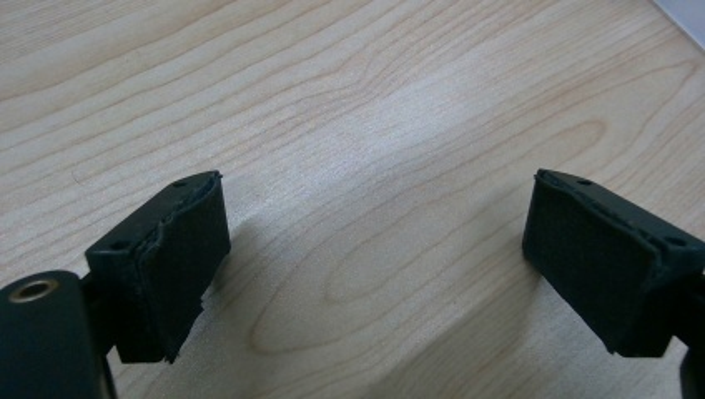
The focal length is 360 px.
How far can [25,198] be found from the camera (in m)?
0.104

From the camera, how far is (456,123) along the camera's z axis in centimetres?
11.6

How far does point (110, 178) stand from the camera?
0.350 ft

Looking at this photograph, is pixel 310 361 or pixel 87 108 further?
pixel 87 108

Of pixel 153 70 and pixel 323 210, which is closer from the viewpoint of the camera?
pixel 323 210

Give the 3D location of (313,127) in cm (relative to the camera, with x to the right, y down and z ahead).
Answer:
(-1.3, -2.3, 11.5)

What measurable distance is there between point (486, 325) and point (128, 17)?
0.526 feet

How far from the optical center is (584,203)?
7.0 centimetres

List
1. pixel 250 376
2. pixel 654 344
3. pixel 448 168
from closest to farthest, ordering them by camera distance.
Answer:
pixel 654 344, pixel 250 376, pixel 448 168

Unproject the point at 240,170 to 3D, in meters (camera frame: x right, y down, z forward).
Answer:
(-0.034, -0.009, 0.109)

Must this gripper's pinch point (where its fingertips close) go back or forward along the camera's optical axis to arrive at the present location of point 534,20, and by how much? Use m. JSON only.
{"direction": "forward", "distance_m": 0.024}

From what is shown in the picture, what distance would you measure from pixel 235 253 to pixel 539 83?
11.3 cm

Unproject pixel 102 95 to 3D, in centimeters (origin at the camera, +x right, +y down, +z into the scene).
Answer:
(-8.4, -3.5, 11.9)

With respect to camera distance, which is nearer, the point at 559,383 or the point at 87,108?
the point at 559,383

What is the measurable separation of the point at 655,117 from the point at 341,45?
0.108m

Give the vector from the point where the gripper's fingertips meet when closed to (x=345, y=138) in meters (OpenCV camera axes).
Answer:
(-0.012, -0.021, 0.002)

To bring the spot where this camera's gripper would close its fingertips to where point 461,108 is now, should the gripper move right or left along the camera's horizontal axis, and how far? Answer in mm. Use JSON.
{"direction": "right", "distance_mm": 26}

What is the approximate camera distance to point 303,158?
0.362 ft

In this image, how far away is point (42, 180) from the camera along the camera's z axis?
0.106 meters

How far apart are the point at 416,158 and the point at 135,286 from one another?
8.0cm

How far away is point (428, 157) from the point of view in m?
0.111

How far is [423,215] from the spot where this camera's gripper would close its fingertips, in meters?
0.013

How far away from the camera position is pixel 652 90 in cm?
12.3

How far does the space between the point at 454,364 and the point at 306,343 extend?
3.7 centimetres

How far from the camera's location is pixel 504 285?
3.76 inches

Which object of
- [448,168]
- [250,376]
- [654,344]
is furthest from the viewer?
[448,168]

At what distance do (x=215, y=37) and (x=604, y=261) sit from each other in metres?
0.136
